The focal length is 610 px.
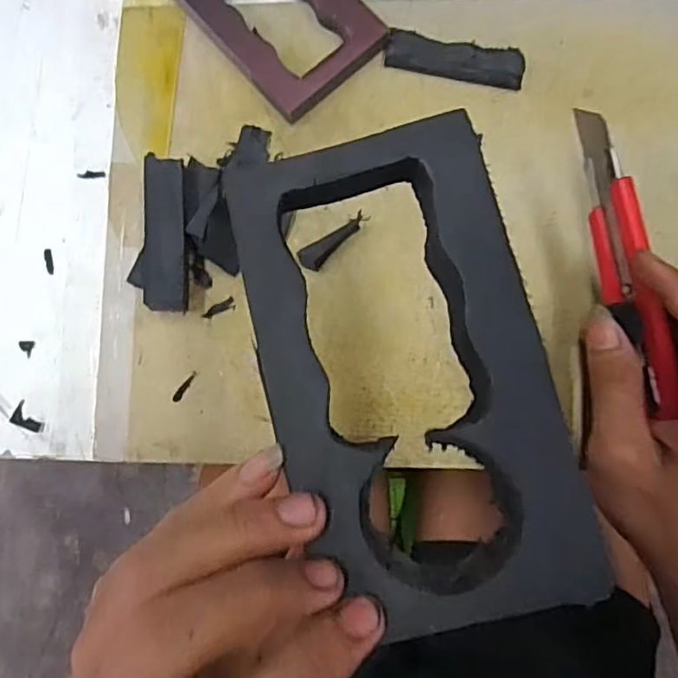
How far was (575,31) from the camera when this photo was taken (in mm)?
368

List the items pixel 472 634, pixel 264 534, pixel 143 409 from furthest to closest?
pixel 472 634, pixel 143 409, pixel 264 534

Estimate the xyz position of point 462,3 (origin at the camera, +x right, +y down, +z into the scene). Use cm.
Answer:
(7.6, -20.8, 37.0)

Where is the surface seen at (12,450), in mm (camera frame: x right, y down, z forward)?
(-189, 65, 346)

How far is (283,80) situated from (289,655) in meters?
0.299

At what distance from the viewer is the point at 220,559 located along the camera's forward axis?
6.18 inches

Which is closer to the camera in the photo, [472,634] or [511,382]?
[511,382]

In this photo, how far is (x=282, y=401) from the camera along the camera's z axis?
179 millimetres

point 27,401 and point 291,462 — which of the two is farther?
point 27,401

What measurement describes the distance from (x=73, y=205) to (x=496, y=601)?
31.5cm

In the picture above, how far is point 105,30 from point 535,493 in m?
0.367

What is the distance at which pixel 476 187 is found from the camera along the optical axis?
7.41 inches

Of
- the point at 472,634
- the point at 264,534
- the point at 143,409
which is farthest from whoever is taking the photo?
the point at 472,634

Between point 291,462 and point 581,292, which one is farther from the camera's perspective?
point 581,292

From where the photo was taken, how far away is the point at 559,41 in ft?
1.202

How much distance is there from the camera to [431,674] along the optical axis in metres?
0.393

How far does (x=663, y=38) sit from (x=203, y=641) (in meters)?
0.409

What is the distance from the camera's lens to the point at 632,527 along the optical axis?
0.293 meters

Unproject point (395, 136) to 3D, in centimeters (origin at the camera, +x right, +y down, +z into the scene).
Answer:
(1.8, -6.4, 19.0)

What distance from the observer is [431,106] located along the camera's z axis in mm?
361

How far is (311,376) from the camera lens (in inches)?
7.09

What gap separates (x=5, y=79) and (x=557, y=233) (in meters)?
0.353

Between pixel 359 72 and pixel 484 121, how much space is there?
0.265 feet
